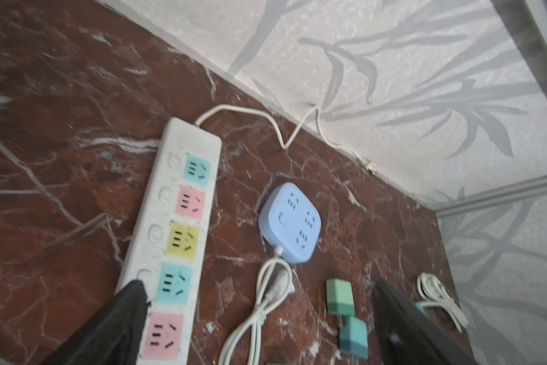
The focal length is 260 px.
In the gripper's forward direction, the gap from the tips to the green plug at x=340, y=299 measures 20.1 centimetres.
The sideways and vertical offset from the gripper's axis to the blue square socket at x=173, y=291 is 8.7 centimetres left and 15.5 centimetres down.
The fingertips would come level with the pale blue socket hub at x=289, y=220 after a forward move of 25.0 centimetres.
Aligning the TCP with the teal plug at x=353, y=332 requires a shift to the right.
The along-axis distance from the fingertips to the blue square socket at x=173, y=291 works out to 11.5 centimetres.
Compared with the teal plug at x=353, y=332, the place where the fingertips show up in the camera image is higher.
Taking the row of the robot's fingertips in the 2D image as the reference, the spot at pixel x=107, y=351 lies below it.
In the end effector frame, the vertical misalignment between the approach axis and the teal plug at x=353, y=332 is 32.7 centimetres down.
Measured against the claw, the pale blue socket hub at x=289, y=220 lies right.
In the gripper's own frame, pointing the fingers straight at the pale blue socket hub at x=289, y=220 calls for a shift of 5.1 centimetres right and 18.6 centimetres down.
